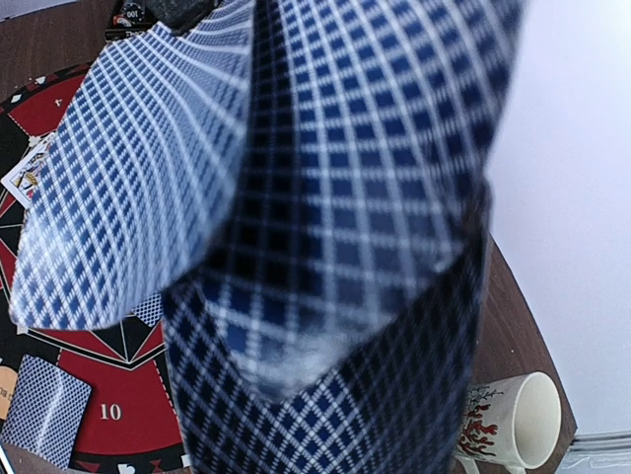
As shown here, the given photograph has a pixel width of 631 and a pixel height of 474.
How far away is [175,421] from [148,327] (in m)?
0.087

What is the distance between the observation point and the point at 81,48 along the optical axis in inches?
13.39

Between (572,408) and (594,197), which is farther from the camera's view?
(572,408)

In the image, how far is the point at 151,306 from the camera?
0.271m

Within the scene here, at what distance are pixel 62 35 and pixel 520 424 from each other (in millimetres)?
777

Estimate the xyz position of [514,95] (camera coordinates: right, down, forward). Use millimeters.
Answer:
(290, -208, 414)

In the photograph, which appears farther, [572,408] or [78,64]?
[572,408]

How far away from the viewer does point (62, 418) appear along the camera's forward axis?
0.194 metres

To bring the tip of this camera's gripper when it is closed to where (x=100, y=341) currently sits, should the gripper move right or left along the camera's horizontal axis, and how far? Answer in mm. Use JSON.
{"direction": "left", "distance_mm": 194}

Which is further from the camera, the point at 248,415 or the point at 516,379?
the point at 516,379

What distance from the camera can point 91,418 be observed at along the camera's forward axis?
20.8cm

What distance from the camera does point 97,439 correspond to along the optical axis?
203mm

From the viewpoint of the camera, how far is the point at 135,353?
25.0 centimetres

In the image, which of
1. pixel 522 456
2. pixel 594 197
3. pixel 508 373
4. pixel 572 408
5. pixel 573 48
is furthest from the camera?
pixel 572 408

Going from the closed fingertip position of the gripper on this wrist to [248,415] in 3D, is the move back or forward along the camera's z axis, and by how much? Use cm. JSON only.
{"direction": "back", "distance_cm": 5.0}

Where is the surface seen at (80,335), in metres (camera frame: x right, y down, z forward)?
(-0.210, 0.088, 0.233)

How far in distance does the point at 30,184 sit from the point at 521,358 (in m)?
0.689

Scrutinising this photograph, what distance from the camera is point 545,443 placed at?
23.1cm

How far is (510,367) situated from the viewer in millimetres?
421

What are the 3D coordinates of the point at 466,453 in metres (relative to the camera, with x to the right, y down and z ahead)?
(0.147, 0.219, 0.264)

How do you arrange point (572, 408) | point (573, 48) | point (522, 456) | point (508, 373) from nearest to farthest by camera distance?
1. point (522, 456)
2. point (573, 48)
3. point (508, 373)
4. point (572, 408)

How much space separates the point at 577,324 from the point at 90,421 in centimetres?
65.8

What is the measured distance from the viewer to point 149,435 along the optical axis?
0.738ft

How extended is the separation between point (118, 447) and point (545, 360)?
61.9 centimetres

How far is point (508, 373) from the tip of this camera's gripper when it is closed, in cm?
45.2

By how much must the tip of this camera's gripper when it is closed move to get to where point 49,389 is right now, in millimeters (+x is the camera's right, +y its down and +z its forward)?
(-232, 77, 107)

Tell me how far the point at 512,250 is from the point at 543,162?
15.9cm
